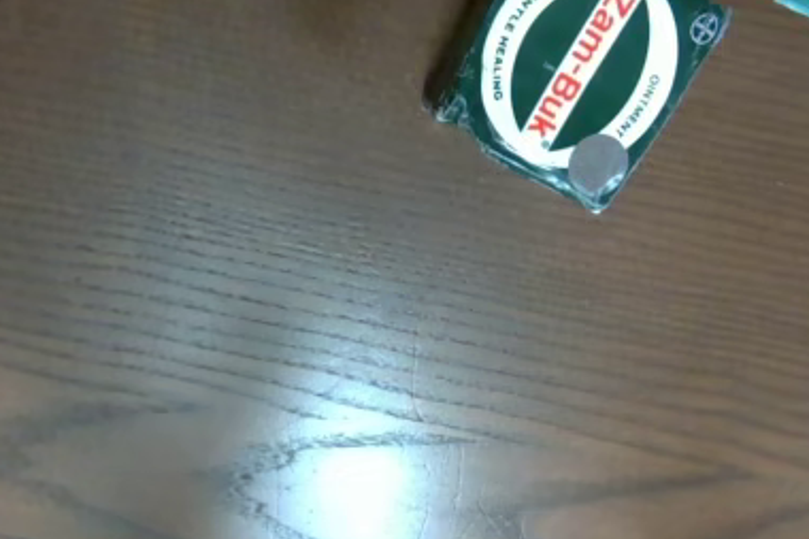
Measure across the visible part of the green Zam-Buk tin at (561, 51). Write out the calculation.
Actual size ~ 5.9 cm
Opposite edges: (490, 5), (665, 118)
Size in the image = sqrt((665 - 490)**2 + (118 - 5)**2) = 208 px
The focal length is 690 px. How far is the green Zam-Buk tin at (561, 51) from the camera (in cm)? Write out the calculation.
Depth = focal length * actual size / size in the image = 690 * 5.9 / 208 = 19.6 cm
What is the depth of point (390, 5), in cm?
20.5
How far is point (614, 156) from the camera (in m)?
0.20
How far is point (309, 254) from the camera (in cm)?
23.8
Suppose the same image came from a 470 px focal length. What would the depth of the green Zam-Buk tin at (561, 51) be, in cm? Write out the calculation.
Depth = focal length * actual size / size in the image = 470 * 5.9 / 208 = 13.3 cm
